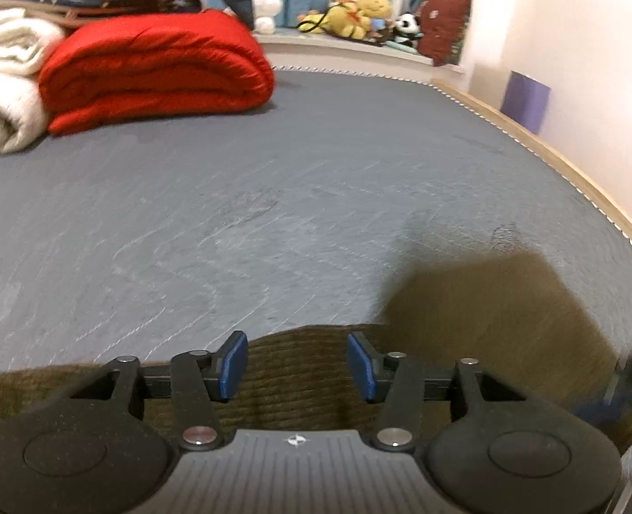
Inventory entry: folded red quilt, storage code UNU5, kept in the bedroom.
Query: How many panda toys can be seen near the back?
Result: There is one panda toy.
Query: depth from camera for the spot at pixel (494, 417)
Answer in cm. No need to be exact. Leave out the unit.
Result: 6
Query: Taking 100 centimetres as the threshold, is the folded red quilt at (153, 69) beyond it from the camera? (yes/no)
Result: no
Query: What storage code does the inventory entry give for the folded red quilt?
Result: UNU5
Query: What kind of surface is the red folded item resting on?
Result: A grey, fabric-covered bed
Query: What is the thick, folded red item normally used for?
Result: It is normally used to keep a person warm in bed.
